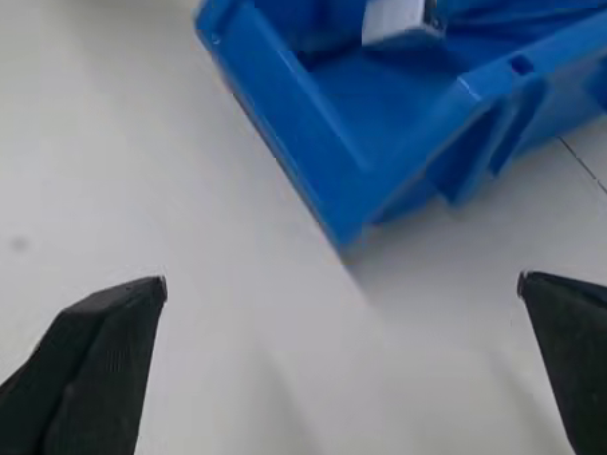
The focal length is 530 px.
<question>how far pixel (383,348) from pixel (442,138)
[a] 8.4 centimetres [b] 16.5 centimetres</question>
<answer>[a] 8.4 centimetres</answer>
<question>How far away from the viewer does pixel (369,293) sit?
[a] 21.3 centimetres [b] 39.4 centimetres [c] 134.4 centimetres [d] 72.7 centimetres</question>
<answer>[a] 21.3 centimetres</answer>
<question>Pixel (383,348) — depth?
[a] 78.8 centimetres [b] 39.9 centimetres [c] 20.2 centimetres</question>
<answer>[c] 20.2 centimetres</answer>
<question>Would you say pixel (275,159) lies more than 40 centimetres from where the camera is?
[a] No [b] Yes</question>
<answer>[a] No</answer>
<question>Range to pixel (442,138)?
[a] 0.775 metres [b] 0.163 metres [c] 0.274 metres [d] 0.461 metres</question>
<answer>[b] 0.163 metres</answer>
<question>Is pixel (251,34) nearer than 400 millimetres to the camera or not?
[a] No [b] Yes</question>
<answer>[b] Yes</answer>
